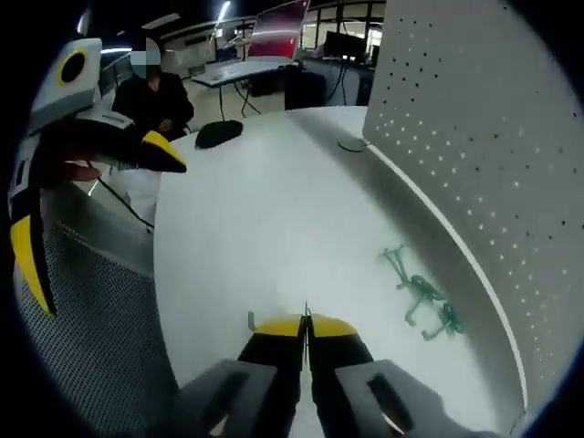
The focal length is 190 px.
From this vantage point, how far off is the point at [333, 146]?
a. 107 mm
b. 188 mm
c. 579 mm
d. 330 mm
d
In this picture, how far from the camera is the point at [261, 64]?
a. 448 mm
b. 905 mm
a
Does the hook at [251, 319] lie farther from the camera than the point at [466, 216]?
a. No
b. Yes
a
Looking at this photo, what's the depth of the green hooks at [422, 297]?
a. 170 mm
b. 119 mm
a
